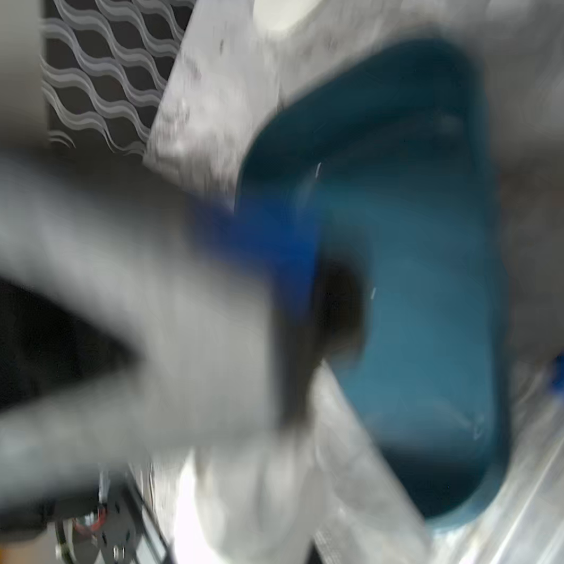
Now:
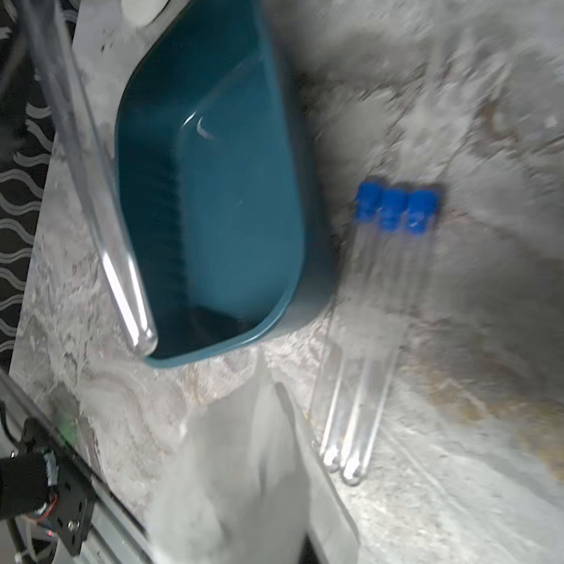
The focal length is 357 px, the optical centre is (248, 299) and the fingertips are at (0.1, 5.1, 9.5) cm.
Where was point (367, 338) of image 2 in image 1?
[536, 541]
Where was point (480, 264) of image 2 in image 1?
out of view
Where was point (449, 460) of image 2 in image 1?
out of view
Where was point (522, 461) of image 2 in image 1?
out of view
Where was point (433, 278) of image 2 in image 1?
out of view
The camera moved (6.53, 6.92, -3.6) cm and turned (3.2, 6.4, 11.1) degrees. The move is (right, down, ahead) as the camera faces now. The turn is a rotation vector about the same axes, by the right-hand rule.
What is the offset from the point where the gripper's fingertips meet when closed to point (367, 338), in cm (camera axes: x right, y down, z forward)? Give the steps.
Same point in image 1: (536, 541)
Lens distortion: small
Without the rotation = (536, 541) rotated by (-3.2, -6.4, -11.1) degrees = (523, 494)
Disparity in x = 523 - 367 = 156 px
Pixels from centre = 523 - 248 = 275 px
Depth = (focal length × move right - pixels from centre × move ahead) / disparity = (357 × 6.53 - 275 × (-3.6)) / 156 = (2331.21 - (-990)) / 156 = 3321.21 / 156 = 21.3 cm
Right of the camera = (x - centre x) × depth / focal length = (367 - 248) × 21.3 / 357 = 7.1 cm
Down from the camera = (y - centre y) × depth / focal length = (338 - 299) × 21.3 / 357 = 2.3 cm
Offset = (right, down, depth) - fingertips = (7.1, 2.3, 21.3) - (0.1, 5.1, 9.5) = (7.0, -2.8, 11.8) cm
Would the fingertips close on that exact spot? no
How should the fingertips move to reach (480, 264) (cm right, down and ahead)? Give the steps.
Same point in image 1: out of view, so can't triangulate
Depth ≈ 18.3 cm
Right of the camera = (x - centre x) × depth / focal length = (480 - 248) × 18.3 / 357 = 11.9 cm
Down from the camera = (y - centre y) × depth / focal length = (264 - 299) × 18.3 / 357 = -1.8 cm
Offset = (right, down, depth) - fingertips = (11.9, -1.8, 18.3) - (0.1, 5.1, 9.5) = (11.8, -6.9, 8.8) cm
Would the fingertips close on that exact spot? no
